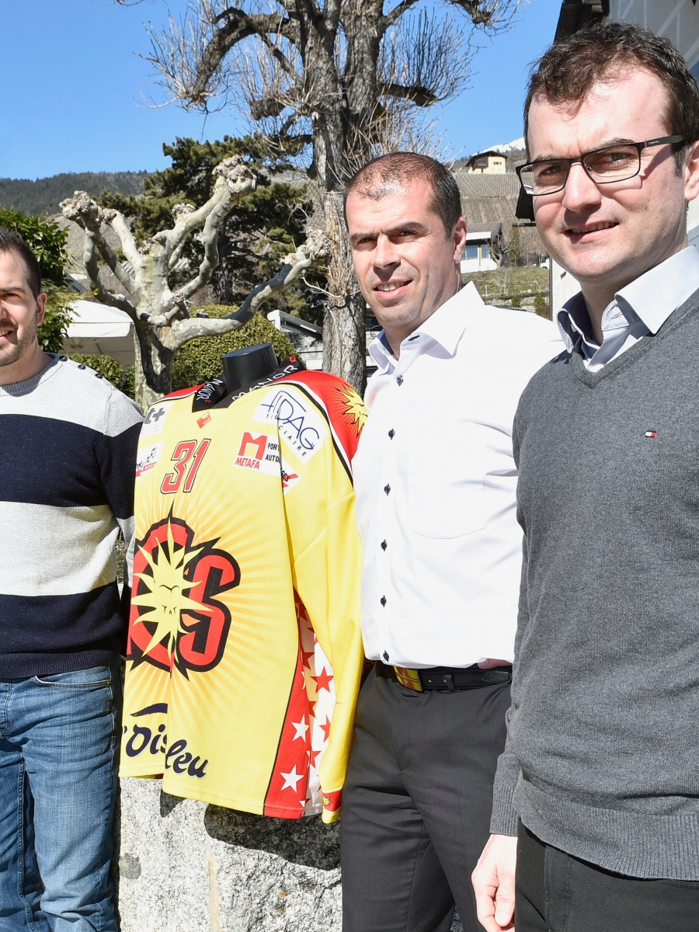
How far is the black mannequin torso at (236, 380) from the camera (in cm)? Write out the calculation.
Edge pixels: (194, 395), (276, 354)
True span ≈ 23.1 cm
Span in pixels = √((276 − 194)² + (395 − 354)²) = 92 px
Focal length ≈ 970 px
Depth = focal length × true span ÷ span in pixels = 970 × 23.1 ÷ 92 = 243.6 cm
